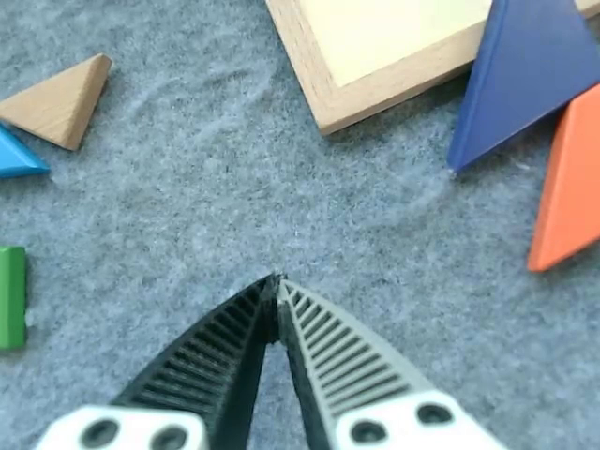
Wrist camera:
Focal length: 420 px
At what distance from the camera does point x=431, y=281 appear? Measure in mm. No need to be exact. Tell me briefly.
Point x=431, y=281 sits about 126mm away.
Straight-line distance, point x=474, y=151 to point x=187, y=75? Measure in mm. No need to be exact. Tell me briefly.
Straight line: 95mm.
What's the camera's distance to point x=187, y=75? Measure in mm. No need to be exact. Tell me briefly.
Close to 144mm.
